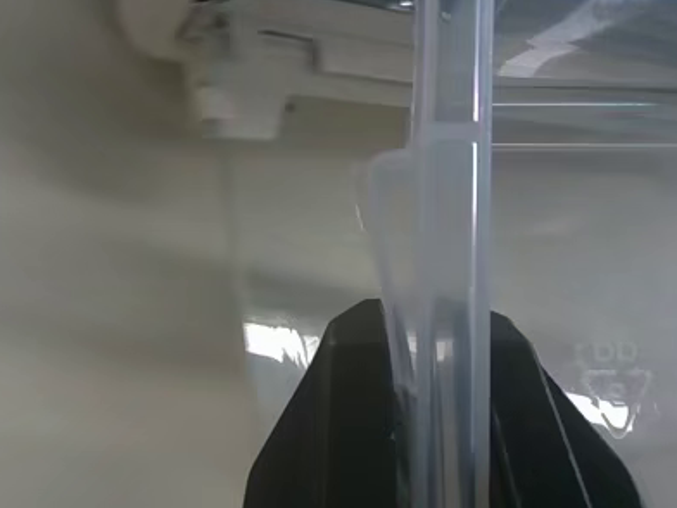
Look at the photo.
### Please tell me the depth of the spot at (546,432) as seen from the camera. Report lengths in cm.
6.5

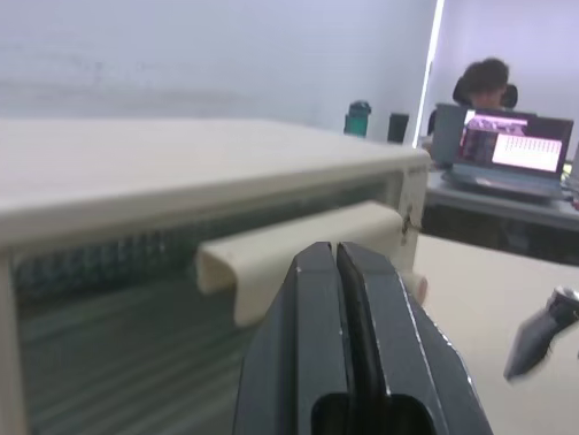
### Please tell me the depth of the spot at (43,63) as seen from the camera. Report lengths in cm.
59.5

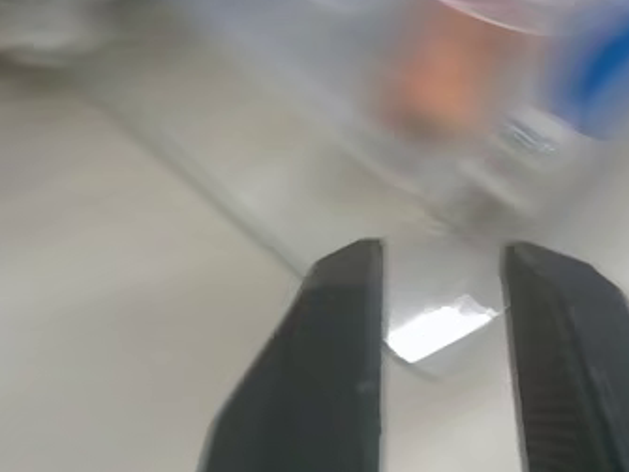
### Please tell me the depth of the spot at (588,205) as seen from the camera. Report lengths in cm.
20.3

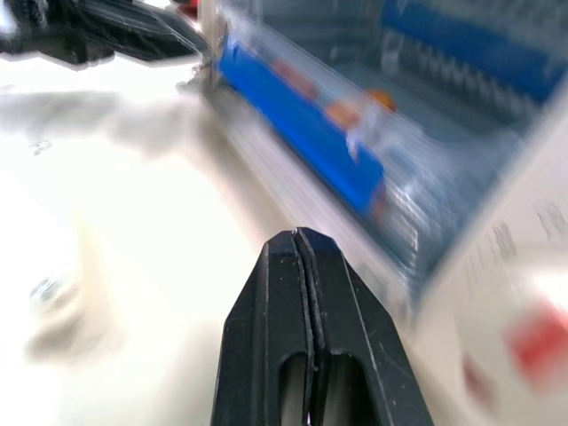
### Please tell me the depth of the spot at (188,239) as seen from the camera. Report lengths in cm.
20.6

